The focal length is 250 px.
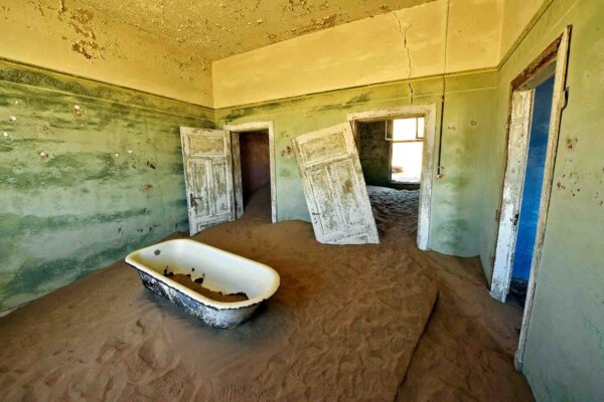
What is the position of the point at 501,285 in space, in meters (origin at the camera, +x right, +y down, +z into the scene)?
(1.98, 0.84, 2.43)

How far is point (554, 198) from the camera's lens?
146 centimetres

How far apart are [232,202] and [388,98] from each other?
3.39 m

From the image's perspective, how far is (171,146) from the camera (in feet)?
13.9

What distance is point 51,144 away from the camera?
293 cm

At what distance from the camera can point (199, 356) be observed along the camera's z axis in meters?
1.89

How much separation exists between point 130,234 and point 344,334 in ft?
11.4

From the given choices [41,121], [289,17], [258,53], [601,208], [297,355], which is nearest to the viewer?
[601,208]

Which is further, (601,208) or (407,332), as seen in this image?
(407,332)

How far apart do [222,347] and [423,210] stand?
9.39ft

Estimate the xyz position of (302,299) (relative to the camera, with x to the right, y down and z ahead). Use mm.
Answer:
(5, 1030, 2553)

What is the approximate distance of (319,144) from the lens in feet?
12.1

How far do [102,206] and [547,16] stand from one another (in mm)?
4959

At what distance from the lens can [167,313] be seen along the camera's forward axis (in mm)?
2326

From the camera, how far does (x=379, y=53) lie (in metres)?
3.42

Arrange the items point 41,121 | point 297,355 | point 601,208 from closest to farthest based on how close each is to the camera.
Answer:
1. point 601,208
2. point 297,355
3. point 41,121

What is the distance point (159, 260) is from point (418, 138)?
7490 millimetres

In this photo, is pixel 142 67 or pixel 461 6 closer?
pixel 461 6

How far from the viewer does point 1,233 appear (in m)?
2.64

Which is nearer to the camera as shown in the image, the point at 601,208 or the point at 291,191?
the point at 601,208

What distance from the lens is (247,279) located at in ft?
8.36

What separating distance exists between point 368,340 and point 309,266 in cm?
129

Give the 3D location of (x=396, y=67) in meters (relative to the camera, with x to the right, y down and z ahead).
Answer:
(1.28, -1.81, 3.34)
